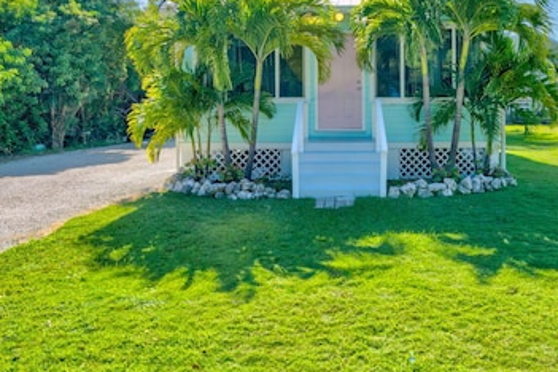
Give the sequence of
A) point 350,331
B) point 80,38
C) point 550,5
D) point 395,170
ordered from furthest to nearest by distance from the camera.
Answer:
point 80,38 → point 395,170 → point 550,5 → point 350,331

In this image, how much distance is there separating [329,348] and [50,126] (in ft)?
57.6

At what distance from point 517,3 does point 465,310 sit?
5.73 m

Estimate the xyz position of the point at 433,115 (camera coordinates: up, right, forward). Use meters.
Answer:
(1.34, 2.95, 9.13)

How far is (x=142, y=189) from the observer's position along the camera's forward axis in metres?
9.74

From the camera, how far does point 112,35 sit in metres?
19.1

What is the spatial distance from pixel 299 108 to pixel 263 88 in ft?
3.30

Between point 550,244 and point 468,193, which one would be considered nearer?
point 550,244

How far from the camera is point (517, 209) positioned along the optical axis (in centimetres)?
686

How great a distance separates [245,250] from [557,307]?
317 cm

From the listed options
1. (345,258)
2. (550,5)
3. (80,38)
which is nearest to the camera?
(345,258)

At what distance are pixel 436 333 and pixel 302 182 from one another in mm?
5106

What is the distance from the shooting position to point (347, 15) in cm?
930

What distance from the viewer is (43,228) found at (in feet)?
23.4

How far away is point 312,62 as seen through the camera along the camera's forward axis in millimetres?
9575

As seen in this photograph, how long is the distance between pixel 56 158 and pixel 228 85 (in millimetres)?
9449

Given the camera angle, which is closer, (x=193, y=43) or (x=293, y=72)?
(x=193, y=43)

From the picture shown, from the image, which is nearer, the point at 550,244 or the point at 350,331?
the point at 350,331

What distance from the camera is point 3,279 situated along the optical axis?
202 inches

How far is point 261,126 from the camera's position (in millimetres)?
9846

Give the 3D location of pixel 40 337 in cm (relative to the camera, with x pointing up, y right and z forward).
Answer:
(-103, -163, 384)

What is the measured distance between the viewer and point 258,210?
752 cm

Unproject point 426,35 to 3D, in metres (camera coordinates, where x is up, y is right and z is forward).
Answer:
(2.42, 2.39, 7.63)
